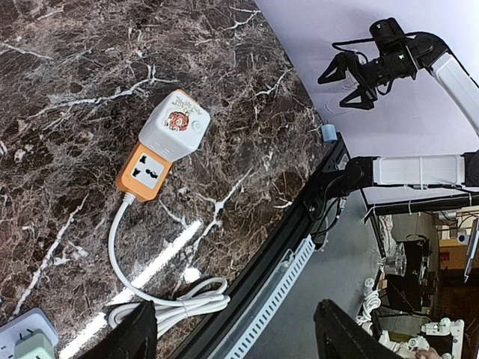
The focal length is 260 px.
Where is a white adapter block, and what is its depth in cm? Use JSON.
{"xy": [174, 130], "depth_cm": 25.9}
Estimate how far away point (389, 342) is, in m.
0.72
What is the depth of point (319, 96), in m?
0.69
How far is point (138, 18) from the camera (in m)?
0.34
